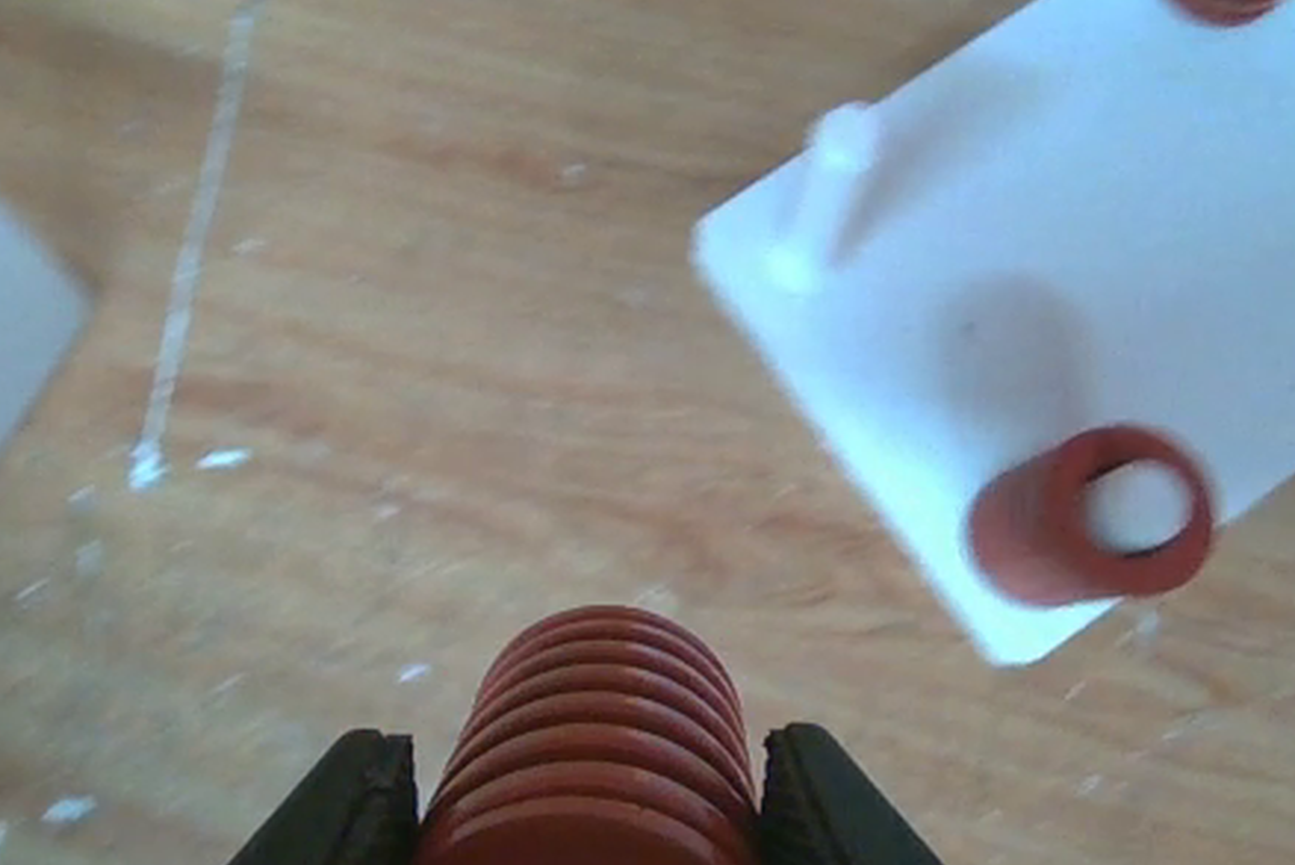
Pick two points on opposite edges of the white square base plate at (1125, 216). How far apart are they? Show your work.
Real size ~ 11.9 cm
Edge pixels: (974, 43), (1285, 477)
Apparent size = sqrt((1285 - 974)**2 + (477 - 43)**2) = 534 px
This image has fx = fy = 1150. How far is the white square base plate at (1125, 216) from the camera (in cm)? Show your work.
Distance = focal length * real size / apparent size = 1150 * 11.9 / 534 = 25.6 cm
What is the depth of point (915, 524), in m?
0.248
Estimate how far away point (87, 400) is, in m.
0.279
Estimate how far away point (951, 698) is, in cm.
25.0
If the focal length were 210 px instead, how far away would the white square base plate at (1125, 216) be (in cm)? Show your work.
Distance = focal length * real size / apparent size = 210 * 11.9 / 534 = 4.7 cm
